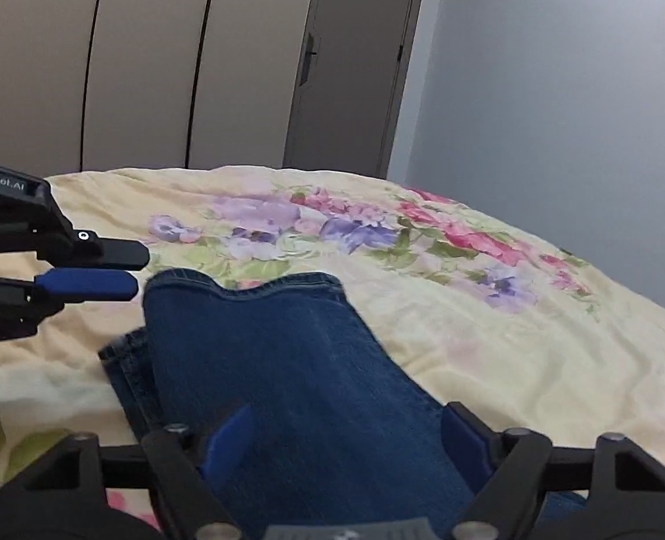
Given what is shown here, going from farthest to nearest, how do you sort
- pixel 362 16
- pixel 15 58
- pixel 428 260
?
pixel 362 16
pixel 15 58
pixel 428 260

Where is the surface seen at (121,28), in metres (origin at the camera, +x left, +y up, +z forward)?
(0.749, 0.866, 1.234)

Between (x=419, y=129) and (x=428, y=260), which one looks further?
(x=419, y=129)

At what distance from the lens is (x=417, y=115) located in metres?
2.565

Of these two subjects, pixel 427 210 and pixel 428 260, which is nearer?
pixel 428 260

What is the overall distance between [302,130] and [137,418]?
2.211 m

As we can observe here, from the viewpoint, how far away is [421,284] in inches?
17.10

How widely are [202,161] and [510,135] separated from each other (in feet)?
4.803

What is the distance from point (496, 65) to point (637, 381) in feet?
7.057

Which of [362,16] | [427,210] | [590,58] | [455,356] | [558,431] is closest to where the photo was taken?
[558,431]

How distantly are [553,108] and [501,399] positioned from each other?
1928 millimetres

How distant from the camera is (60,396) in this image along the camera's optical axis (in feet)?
0.704

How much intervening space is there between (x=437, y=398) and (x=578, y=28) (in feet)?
6.749

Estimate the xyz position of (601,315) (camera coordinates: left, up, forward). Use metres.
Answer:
(-0.321, -0.049, 0.447)

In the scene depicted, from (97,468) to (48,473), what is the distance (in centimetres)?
1.3

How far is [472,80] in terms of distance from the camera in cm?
217.3

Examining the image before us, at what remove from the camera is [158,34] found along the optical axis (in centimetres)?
131.2

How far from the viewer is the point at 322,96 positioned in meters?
2.224

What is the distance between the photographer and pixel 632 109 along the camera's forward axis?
54.99 inches

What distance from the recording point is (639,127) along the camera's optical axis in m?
1.379

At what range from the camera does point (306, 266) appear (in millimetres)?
442

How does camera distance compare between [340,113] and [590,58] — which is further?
[340,113]

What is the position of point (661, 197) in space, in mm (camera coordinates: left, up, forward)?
(-1278, 311, 1326)
